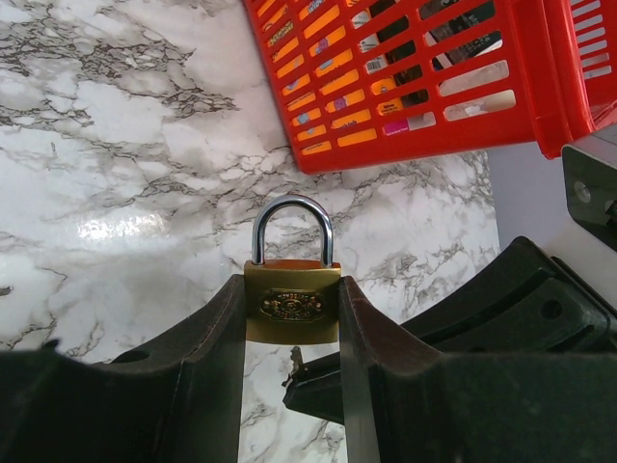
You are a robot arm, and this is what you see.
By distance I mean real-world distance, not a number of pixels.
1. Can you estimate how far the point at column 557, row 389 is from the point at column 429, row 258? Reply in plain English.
My estimate is 0.523 metres.
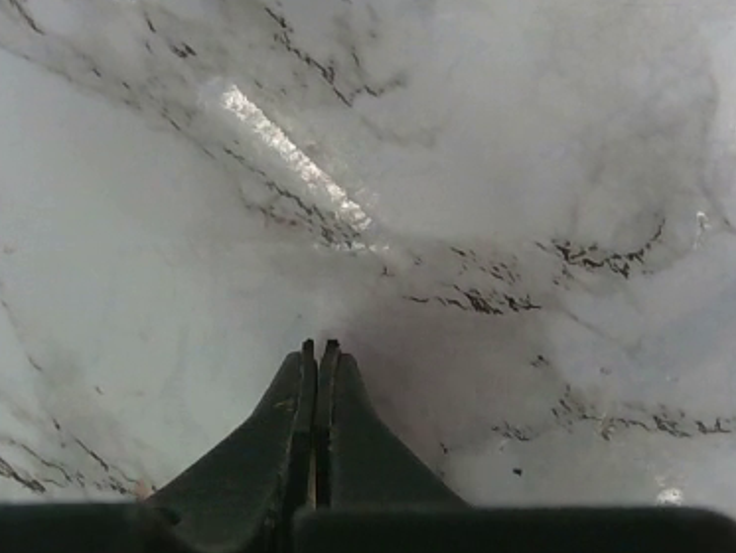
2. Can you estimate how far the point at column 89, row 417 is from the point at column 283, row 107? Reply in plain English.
My estimate is 0.085 metres.
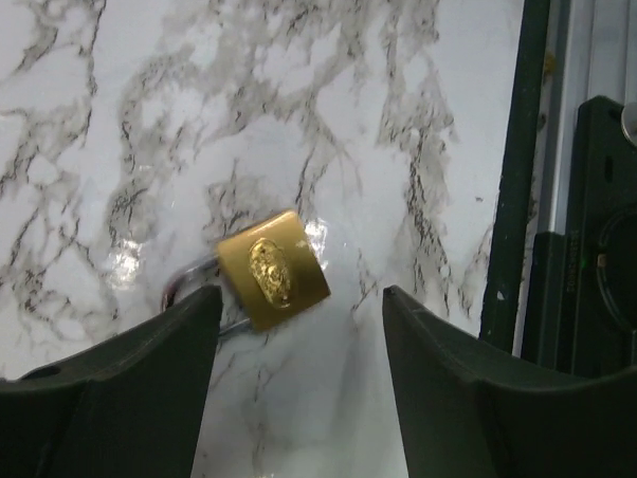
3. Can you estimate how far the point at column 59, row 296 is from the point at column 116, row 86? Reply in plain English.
My estimate is 0.080 metres.
